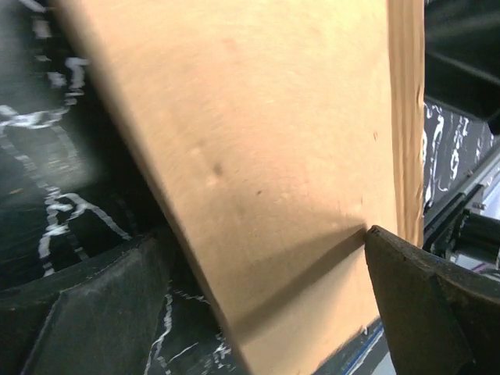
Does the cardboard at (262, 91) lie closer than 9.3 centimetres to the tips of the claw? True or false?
true
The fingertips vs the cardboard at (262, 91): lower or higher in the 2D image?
lower
